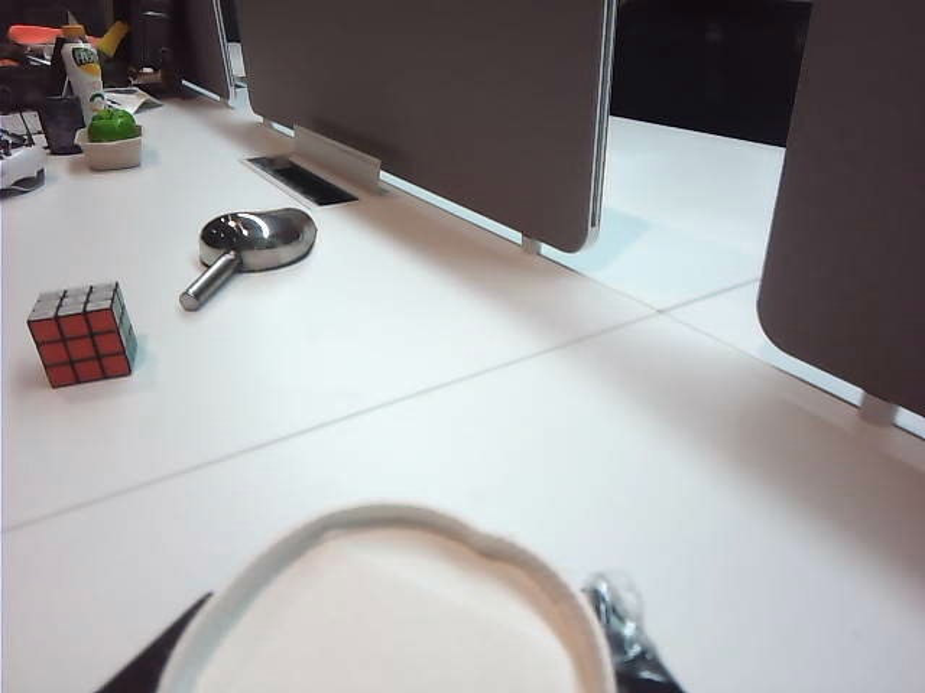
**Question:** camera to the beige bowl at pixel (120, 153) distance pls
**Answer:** 1148 millimeters

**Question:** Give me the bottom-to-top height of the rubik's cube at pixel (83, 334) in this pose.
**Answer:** 61 millimeters

